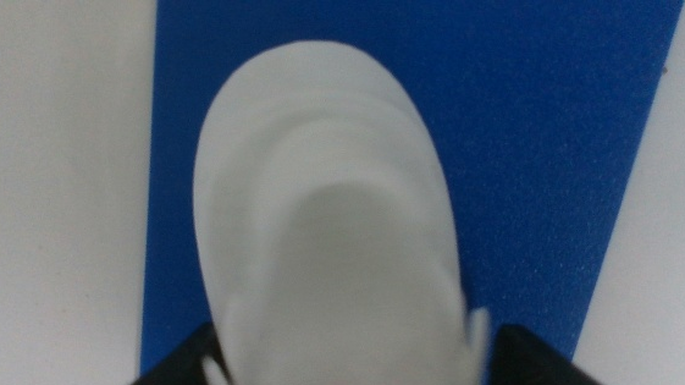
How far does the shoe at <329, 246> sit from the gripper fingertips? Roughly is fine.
3 centimeters
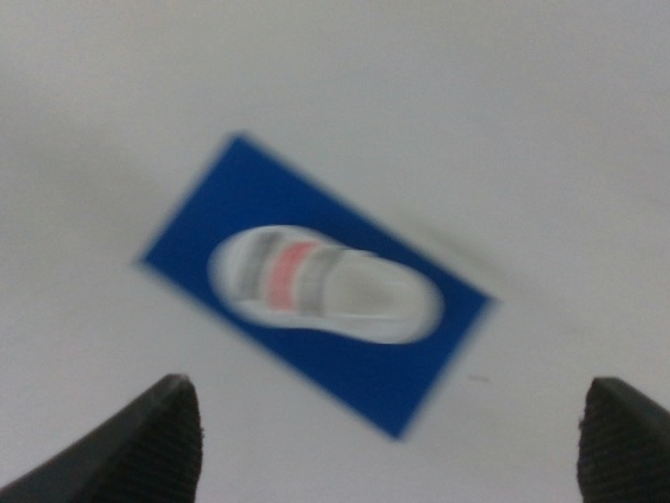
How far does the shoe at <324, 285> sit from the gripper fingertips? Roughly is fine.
24 centimeters
